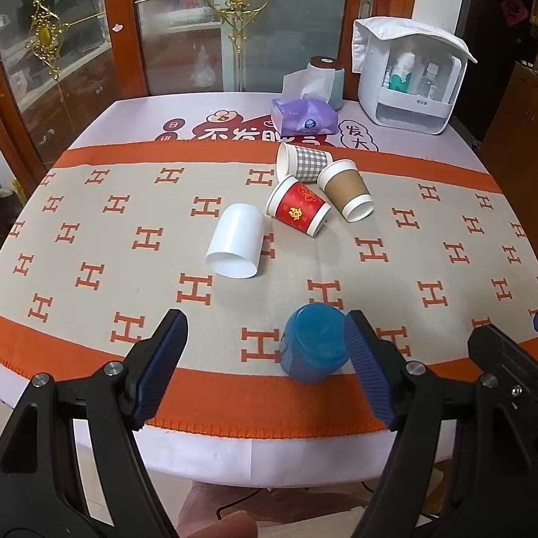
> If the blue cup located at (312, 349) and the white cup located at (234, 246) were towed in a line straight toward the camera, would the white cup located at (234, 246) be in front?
No
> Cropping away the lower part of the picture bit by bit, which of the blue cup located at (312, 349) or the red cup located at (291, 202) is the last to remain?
The red cup
